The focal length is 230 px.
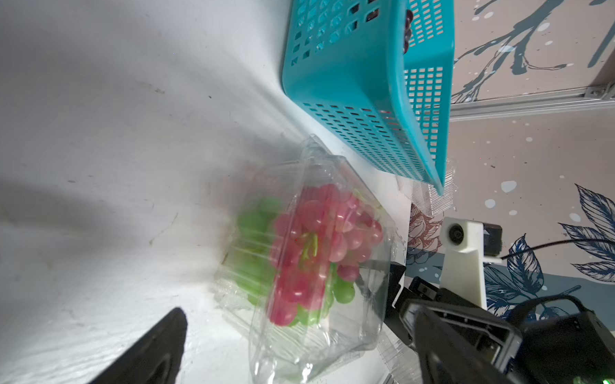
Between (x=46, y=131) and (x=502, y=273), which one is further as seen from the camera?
(x=502, y=273)

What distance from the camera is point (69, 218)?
0.304 ft

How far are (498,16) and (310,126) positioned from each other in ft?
1.69

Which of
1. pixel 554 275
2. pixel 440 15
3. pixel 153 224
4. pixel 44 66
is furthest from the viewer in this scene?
pixel 554 275

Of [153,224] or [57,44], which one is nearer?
[57,44]

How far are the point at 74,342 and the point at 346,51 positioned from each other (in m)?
0.19

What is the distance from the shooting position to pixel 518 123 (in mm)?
676

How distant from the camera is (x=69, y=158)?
0.298 ft

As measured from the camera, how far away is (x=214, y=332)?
6.22 inches

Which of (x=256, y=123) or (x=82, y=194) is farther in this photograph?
(x=256, y=123)

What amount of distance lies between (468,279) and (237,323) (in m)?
0.22

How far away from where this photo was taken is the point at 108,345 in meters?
0.11

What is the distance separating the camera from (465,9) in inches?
18.17

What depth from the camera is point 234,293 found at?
0.547 ft

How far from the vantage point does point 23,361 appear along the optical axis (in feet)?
0.28

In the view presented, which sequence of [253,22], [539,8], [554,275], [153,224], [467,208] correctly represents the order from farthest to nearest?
1. [467,208]
2. [554,275]
3. [539,8]
4. [253,22]
5. [153,224]

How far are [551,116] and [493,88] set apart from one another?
0.16 metres

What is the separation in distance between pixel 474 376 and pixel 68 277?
0.15 meters

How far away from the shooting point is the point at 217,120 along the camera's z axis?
0.15m

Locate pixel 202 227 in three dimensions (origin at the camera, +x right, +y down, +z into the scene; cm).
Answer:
(-6.7, 2.1, 14.4)

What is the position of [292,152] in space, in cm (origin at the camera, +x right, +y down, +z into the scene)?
(-1.5, -3.5, 21.7)

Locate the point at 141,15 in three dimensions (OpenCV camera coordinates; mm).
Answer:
(-81, -81, 107)

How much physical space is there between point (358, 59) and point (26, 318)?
185 millimetres
